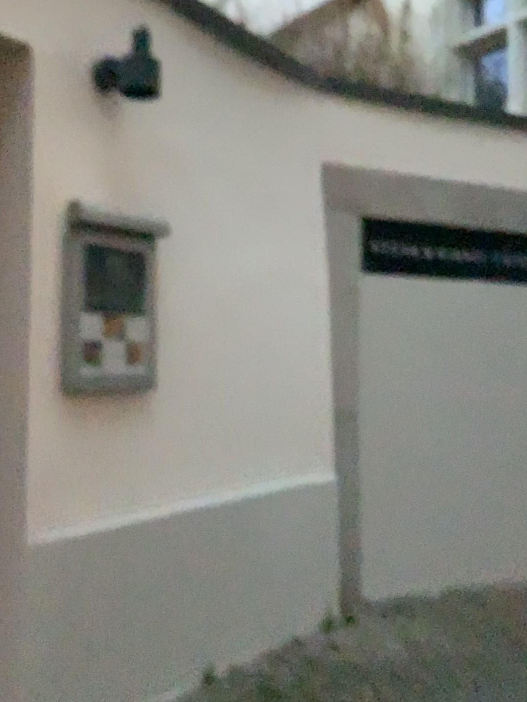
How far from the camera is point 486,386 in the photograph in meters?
4.34

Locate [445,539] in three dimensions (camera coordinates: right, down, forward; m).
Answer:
(0.92, 0.95, 4.19)

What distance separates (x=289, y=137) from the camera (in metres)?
3.61

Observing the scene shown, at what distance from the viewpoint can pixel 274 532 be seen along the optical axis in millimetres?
3327

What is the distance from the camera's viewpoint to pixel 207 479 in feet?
9.93

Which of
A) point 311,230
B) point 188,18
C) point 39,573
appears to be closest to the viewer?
point 39,573

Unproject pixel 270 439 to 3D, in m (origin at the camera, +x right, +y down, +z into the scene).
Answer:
(0.03, 0.36, 3.36)

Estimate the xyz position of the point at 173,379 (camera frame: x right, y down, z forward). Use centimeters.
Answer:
(-32, 10, 286)

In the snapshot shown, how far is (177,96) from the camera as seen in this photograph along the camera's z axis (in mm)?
2943

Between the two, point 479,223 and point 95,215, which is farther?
point 479,223

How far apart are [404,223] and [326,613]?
1.92 m

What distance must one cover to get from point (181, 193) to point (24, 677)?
1671 mm

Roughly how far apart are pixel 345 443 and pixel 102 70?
2.08 metres

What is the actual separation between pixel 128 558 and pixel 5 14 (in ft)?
5.65

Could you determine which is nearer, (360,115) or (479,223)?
(360,115)

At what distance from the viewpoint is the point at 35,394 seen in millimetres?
2372

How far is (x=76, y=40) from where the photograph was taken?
8.16ft

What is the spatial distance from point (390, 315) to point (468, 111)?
4.25 feet

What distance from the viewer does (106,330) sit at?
8.29ft

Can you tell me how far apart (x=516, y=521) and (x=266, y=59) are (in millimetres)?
2735

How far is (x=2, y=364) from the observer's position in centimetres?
244

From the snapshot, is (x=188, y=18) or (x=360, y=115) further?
(x=360, y=115)

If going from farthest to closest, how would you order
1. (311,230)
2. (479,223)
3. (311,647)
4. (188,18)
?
(479,223) → (311,230) → (311,647) → (188,18)
